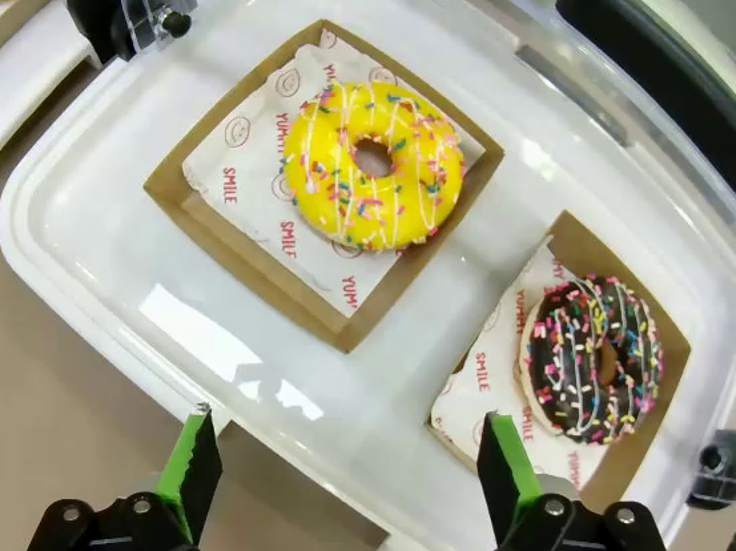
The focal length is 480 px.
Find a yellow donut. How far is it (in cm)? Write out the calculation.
Pixel: (366, 212)
Edge pixels: (284, 166), (462, 166)
Apparent size = 462 - 284 = 178 px
True size ≈ 9.2 cm
Depth = focal length × true size / apparent size = 480 × 9.2 / 178 = 24.8 cm
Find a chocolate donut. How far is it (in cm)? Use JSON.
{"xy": [591, 356], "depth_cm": 22.6}
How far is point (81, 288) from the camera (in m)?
0.223
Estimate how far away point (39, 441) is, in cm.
22.8
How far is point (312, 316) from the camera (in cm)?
24.8
